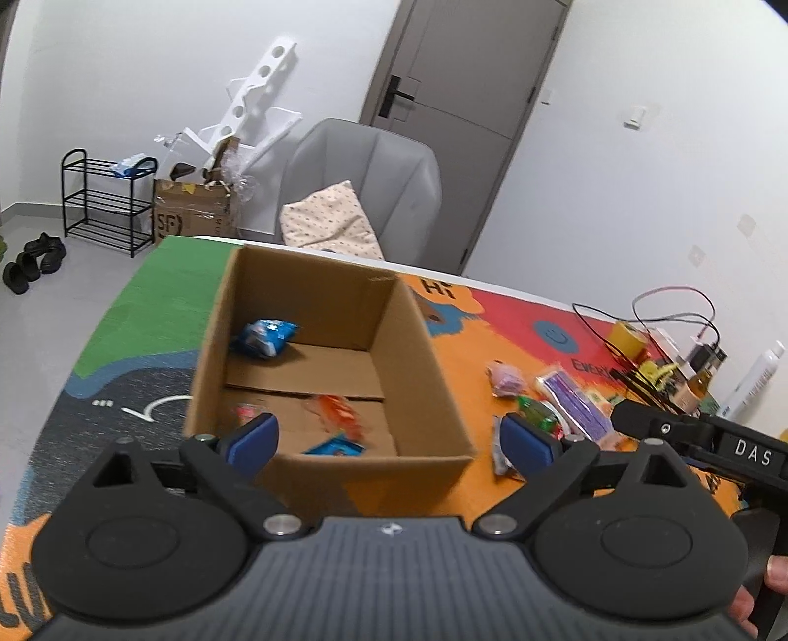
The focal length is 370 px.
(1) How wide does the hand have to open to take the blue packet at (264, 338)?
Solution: About 1.5 inches
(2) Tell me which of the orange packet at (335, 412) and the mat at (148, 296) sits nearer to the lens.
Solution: The orange packet
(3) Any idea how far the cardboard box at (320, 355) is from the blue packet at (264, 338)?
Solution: About 2.8 inches
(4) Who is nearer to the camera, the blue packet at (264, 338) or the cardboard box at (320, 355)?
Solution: The blue packet
